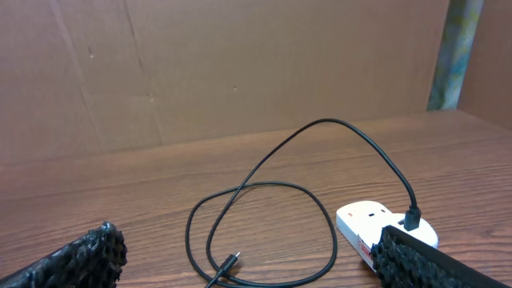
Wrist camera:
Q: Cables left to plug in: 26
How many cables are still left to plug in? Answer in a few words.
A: 26 cables
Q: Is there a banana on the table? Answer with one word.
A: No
Q: In the gripper's frame of reference, is the plug @ 232,260 up or down from the jaws' axis, and how much? Give it in millimetres.
A: 167 down
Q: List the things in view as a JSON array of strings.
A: ["black cable", "white device", "wooden surface", "brown panel", "black gripper fingers"]
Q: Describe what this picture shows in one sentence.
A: A black cable curves across a brown wood-grain surface, with one end attached to a small white device, while two dark gripper fingers reach in from the bottom corners.
Q: Left or right of the gripper: the point @ 368,220?
A: right
Q: I need to line up with the plug @ 232,260. How far sideways? Give it in millimetres.
A: 25 to the left
